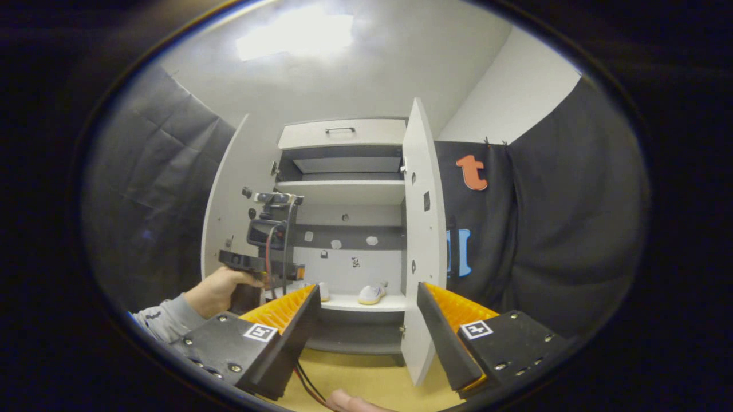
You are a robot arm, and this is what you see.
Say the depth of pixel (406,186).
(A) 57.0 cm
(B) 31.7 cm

A

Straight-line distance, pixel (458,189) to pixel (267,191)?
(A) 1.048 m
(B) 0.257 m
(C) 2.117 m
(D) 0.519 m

A

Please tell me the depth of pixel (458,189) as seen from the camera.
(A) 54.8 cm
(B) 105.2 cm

B

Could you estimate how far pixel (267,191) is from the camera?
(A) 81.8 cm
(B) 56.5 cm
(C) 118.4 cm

B

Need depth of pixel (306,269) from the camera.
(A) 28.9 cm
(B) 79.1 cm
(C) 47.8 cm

B

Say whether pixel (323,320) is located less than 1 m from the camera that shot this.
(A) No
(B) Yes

B

